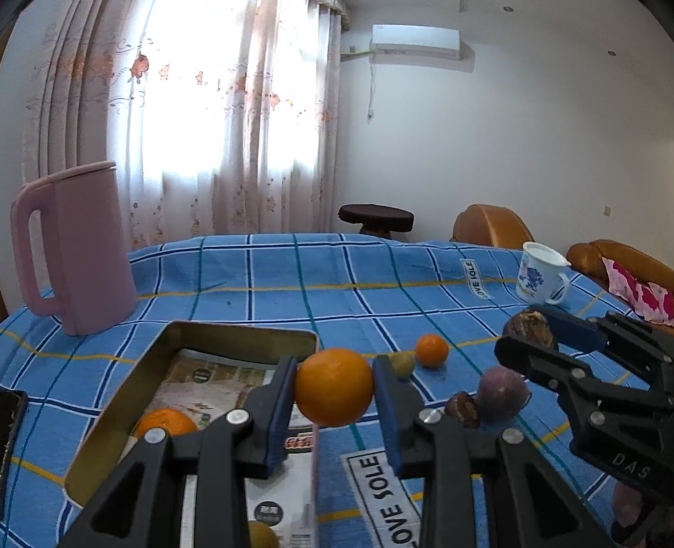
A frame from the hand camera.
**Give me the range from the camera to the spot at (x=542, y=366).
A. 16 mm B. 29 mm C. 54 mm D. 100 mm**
D

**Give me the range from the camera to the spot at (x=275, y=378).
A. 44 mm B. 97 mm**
B

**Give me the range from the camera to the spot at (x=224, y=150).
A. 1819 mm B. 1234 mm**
B

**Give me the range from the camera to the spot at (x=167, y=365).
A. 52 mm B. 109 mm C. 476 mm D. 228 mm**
D

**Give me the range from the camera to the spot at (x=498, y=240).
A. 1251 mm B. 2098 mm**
A

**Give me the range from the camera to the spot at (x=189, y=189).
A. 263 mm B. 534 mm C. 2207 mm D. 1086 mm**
D

